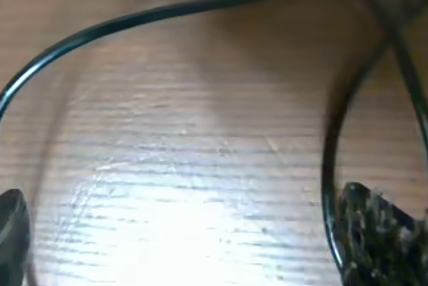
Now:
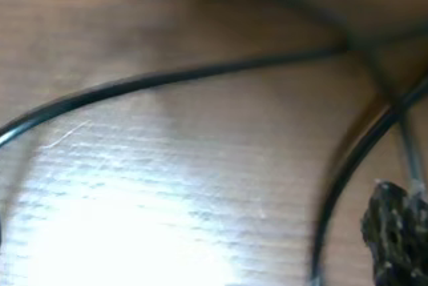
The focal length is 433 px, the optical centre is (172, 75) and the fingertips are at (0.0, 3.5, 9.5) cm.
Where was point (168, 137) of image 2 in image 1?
[181, 82]
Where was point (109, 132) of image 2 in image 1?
[128, 83]
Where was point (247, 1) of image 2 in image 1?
out of view
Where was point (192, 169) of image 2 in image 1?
[204, 110]
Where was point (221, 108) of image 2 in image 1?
[226, 50]
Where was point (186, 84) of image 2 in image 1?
[191, 22]
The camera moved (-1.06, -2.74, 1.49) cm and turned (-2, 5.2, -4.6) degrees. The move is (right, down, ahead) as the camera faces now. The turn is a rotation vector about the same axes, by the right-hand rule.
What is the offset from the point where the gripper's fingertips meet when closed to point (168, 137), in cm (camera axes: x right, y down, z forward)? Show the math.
In image 1: (181, 82)
Lens distortion: small
With the camera's turn undone = (181, 82) rotated by (2, -5.2, 4.6) degrees = (142, 66)
Disparity in y = 66 - 137 = -71 px
Pixels from centre = 66 - 75 = -9 px
Depth = (focal length * move down - pixels from centre * move ahead) / disparity = (433 * (-2.74) - (-9) * 1.49) / (-71) = (-1186.42 - (-13.41)) / (-71) = -1173.01 / (-71) = 16.5 cm
Right of the camera = (x - centre x) * depth / focal length = (168 - 172) * 16.5 / 433 = -0.2 cm
Down from the camera = (y - centre y) * depth / focal length = (137 - 75) * 16.5 / 433 = 2.4 cm
From the fingertips = (right, down, depth) - fingertips = (-0.2, 2.4, 16.5) - (0.0, 3.5, 9.5) = (-0.2, -1.1, 7.0) cm
Between the fingers? no
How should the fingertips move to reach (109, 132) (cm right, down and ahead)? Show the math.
In image 1: (128, 83)
Lens distortion: small
With the camera's turn undone = (128, 83) rotated by (2, -5.2, 4.6) degrees = (88, 63)
Disparity in y = 63 - 132 = -69 px
Pixels from centre = 63 - 75 = -12 px
Depth = (focal length * move down - pixels from centre * move ahead) / disparity = (433 * (-2.74) - (-12) * 1.49) / (-69) = (-1186.42 - (-17.88)) / (-69) = -1168.54 / (-69) = 16.9 cm
Right of the camera = (x - centre x) * depth / focal length = (109 - 172) * 16.9 / 433 = -2.5 cm
Down from the camera = (y - centre y) * depth / focal length = (132 - 75) * 16.9 / 433 = 2.2 cm
From the fingertips = (right, down, depth) - fingertips = (-2.5, 2.2, 16.9) - (0.0, 3.5, 9.5) = (-2.5, -1.3, 7.4) cm
Between the fingers? no
